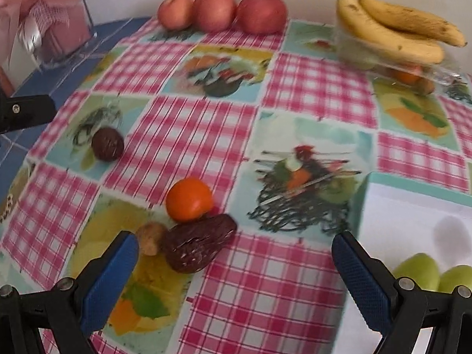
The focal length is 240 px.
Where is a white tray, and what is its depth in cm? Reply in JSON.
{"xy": [405, 217], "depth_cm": 16.0}
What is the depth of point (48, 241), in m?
0.177
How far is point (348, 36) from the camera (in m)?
0.224
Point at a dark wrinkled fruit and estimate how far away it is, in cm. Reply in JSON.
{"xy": [192, 243], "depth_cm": 14.3}
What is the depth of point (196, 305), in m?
0.147
